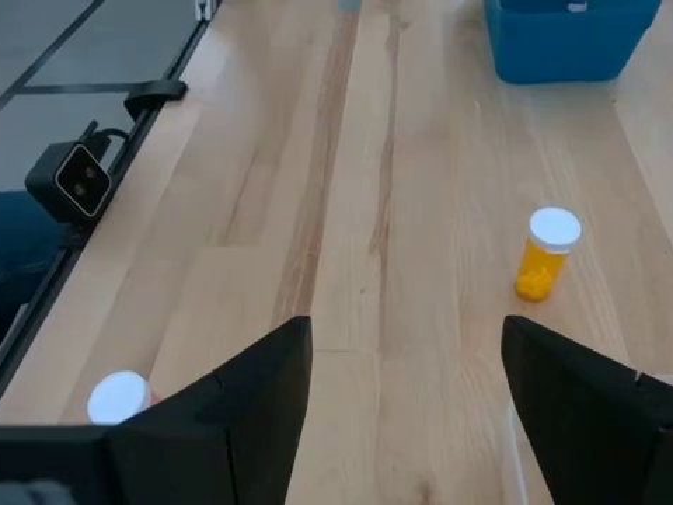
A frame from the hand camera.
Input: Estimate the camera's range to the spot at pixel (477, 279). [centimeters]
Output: approx. 28.7 cm
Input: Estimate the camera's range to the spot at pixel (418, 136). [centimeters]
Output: approx. 38.0 cm
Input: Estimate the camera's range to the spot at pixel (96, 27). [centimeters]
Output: approx. 258.6 cm
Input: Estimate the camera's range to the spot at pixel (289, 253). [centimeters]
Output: approx. 32.2 cm
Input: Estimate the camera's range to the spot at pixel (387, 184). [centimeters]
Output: approx. 35.0 cm
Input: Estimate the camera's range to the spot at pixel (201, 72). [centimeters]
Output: approx. 48.8 cm
